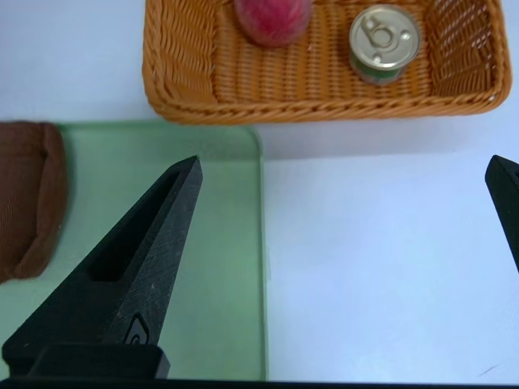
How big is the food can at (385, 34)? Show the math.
Real size: about 7.4 cm
Opposite edges: (385, 4), (385, 84)
Apparent size = 84 - 4 = 80 px
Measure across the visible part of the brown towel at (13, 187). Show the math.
Real size: about 12.9 cm
Opposite edges: (8, 279), (18, 122)
Apparent size = sqrt((18 - 8)^2 + (279 - 122)^2) = 157 px
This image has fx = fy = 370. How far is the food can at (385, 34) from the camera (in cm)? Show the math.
Depth = focal length * real size / apparent size = 370 * 7.4 / 80 = 34.2 cm
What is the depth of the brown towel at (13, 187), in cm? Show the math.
Depth = focal length * real size / apparent size = 370 * 12.9 / 157 = 30.4 cm
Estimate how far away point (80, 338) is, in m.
0.060
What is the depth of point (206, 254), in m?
0.344
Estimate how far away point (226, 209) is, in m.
0.353
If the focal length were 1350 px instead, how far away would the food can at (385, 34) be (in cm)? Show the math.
Depth = focal length * real size / apparent size = 1350 * 7.4 / 80 = 124.9 cm
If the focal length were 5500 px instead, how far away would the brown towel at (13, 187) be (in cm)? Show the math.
Depth = focal length * real size / apparent size = 5500 * 12.9 / 157 = 451.9 cm
